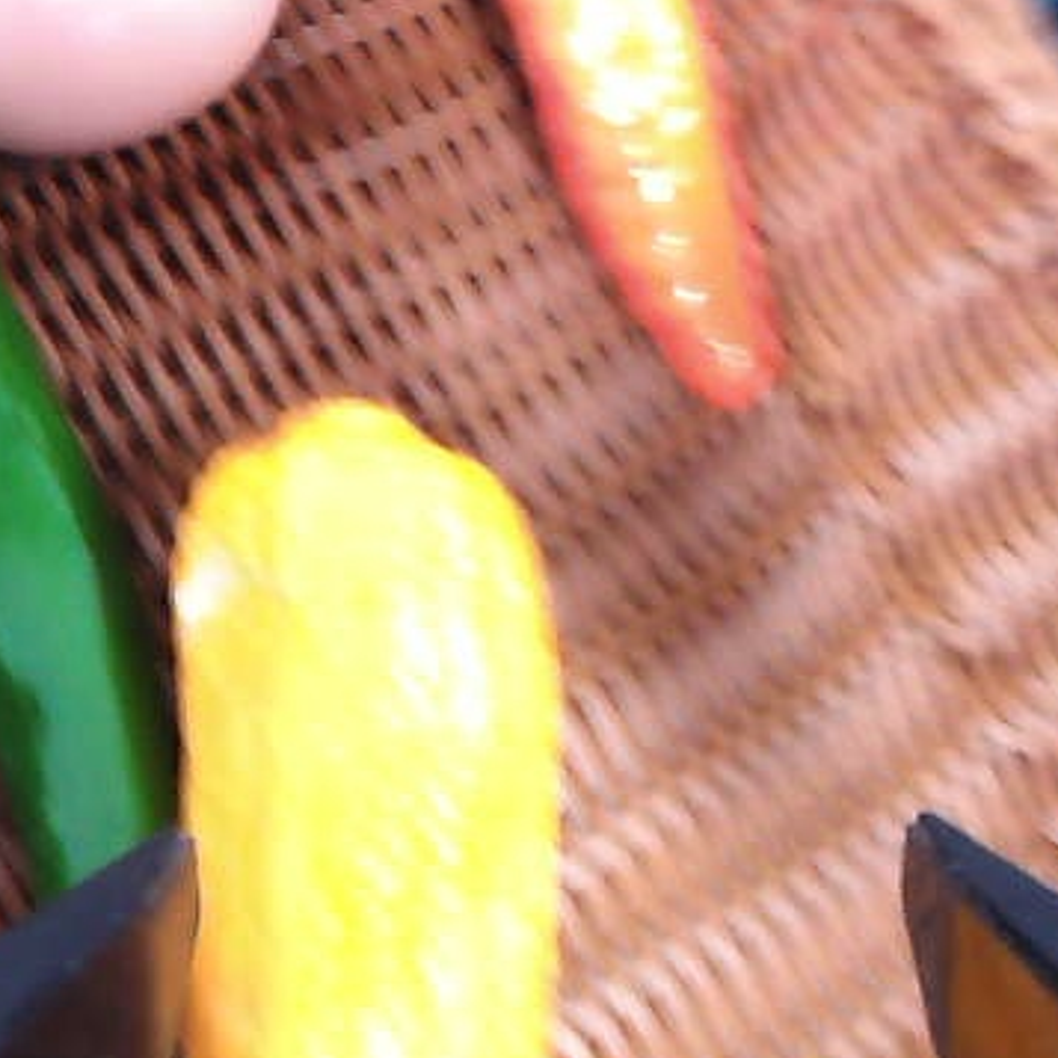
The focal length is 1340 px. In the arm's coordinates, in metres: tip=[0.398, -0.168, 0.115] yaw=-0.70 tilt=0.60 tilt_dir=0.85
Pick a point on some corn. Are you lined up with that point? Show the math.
Corn: at (371, 798)
Where the gripper would land if lowered vertically: (559, 862)
Gap right in the image ≈ -0.023 m
Gap up in the image ≈ 0.008 m
Image right, in the arm's axes = (cos(yaw), sin(yaw)) = (cos(-0.70), sin(-0.70)) = (0.765, -0.644)
Image up, in the arm's axes = (-sin(yaw), cos(yaw)) = (0.644, 0.765)
Move = gap right × image right + gap up × image up = -0.023 × (0.765, -0.644) + 0.008 × (0.644, 0.765) = (-0.012, 0.021) m
Target = tip + move = (0.398, -0.168) + (-0.012, 0.021) = (0.386, -0.147) m
Length of the move = √((-0.012)² + 0.021²) = 0.024 m
Lined up (within 0.02 m)? 0.024 ≥ 0.02, so no
